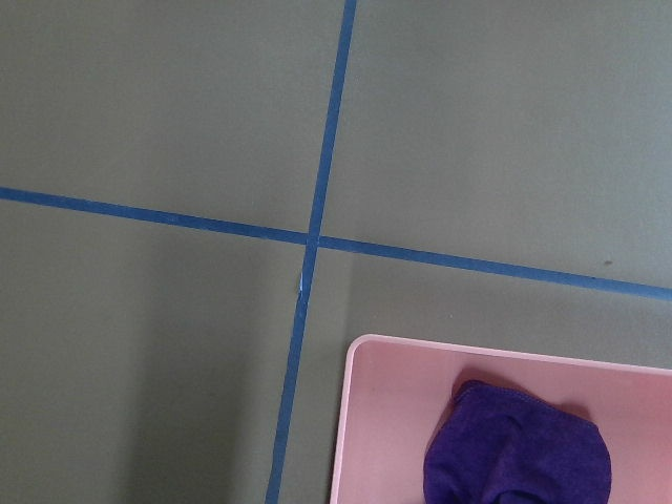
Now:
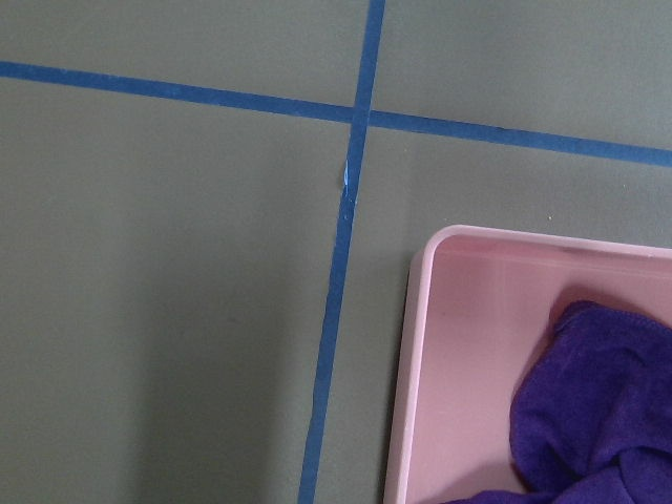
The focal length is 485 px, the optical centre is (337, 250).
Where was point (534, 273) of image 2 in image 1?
[440, 358]
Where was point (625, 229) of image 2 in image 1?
[505, 325]
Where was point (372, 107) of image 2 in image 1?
[321, 233]
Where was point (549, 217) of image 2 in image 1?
[450, 316]
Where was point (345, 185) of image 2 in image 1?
[301, 291]
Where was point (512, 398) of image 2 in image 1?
[425, 453]
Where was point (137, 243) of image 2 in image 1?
[139, 333]
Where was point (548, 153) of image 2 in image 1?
[448, 269]
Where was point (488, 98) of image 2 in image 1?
[405, 228]
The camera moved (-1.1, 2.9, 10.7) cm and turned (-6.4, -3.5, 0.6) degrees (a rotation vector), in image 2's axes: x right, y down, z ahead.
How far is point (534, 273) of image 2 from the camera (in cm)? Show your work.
In image 1: (440, 358)
Lens distortion: small
Corrected for the turn = (440, 358) rotated by (6.4, 3.5, -0.6) degrees = (470, 302)
Parallax in x = 470 - 534 = -64 px
Pixels from centre = 470 - 337 = 133 px
Depth = (focal length · move right - pixels from centre · move ahead) / parallax = (485 · (-1.1) - 133 · 10.7) / (-64) = (-533.5 - 1423.1) / (-64) = -1956.6 / (-64) = 30.6 cm
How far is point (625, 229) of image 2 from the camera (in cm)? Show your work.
In image 1: (505, 325)
Lens distortion: small
Corrected for the turn = (505, 325) rotated by (6.4, 3.5, -0.6) degrees = (537, 269)
Parallax in x = 537 - 625 = -88 px
Pixels from centre = 537 - 337 = 200 px
Depth = (focal length · move right - pixels from centre · move ahead) / parallax = (485 · (-1.1) - 200 · 10.7) / (-88) = (-533.5 - 2140) / (-88) = -2673.5 / (-88) = 30.4 cm
